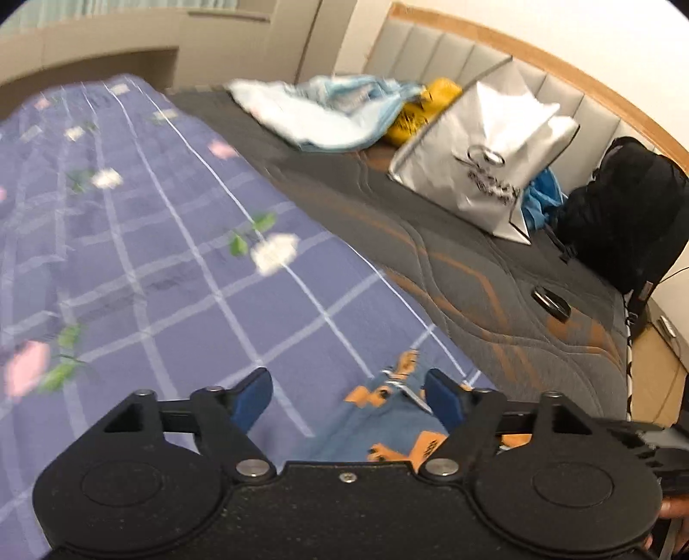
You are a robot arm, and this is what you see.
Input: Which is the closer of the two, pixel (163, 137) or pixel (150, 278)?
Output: pixel (150, 278)
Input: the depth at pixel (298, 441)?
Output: 18.8 cm
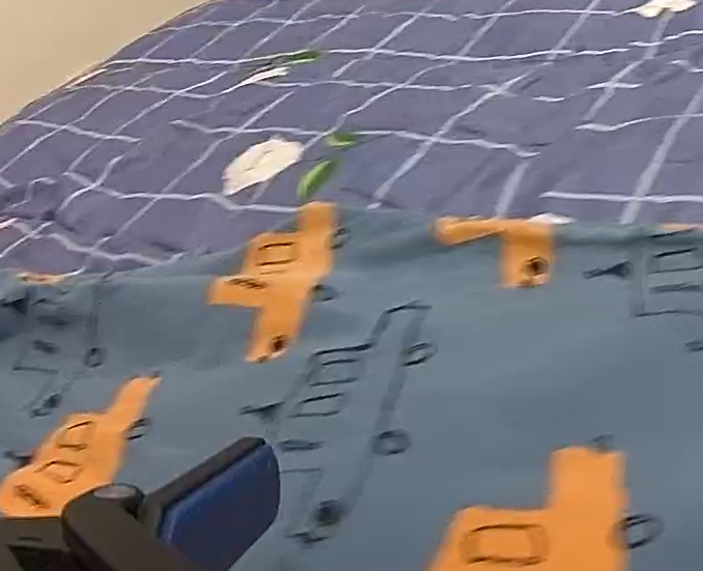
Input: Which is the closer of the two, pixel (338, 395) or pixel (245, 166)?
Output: pixel (338, 395)
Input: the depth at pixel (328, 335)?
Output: 27.3 cm
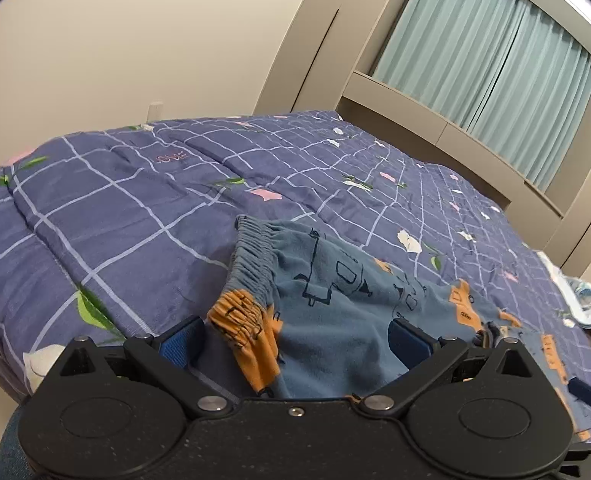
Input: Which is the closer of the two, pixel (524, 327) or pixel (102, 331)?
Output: pixel (102, 331)
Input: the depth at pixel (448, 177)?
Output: 109.3 cm
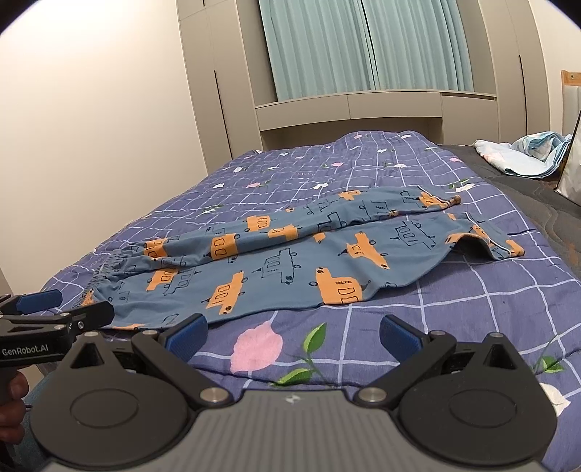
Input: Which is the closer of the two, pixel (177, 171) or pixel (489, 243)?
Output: pixel (489, 243)
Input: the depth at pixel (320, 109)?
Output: 174.6 cm
